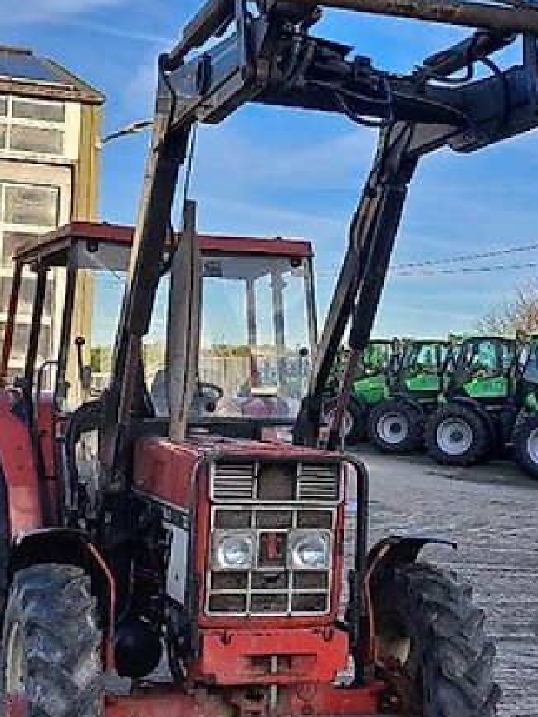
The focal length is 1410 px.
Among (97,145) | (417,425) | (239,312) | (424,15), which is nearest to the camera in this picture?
(424,15)

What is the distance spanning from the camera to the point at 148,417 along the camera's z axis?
215 inches

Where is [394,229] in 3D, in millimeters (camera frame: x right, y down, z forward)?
(451, -464, 5058)

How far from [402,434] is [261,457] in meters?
19.5

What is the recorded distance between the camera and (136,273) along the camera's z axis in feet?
16.1

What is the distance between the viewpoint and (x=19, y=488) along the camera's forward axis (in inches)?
228

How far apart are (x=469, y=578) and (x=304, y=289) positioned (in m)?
5.16

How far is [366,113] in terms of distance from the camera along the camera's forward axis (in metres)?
4.62

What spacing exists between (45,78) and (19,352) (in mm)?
14397

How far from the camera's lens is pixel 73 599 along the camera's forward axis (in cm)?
439

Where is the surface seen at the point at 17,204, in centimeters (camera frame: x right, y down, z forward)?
(-345, -211, 1953)

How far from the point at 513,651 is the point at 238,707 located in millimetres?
3720

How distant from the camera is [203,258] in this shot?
5855 mm

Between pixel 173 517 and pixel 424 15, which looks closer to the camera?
pixel 424 15

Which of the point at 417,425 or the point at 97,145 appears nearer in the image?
the point at 97,145

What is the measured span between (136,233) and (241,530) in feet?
3.66

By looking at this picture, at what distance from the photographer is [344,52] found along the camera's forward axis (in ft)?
14.3

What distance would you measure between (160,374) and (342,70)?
1.61 meters

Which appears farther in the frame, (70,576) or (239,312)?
(239,312)

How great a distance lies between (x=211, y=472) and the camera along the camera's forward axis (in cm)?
454

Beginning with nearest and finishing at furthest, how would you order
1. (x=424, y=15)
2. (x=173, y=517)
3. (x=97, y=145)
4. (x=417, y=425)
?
(x=424, y=15), (x=173, y=517), (x=97, y=145), (x=417, y=425)

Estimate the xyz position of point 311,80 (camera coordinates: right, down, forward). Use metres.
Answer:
(0.13, -0.86, 4.36)

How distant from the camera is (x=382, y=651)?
493 cm
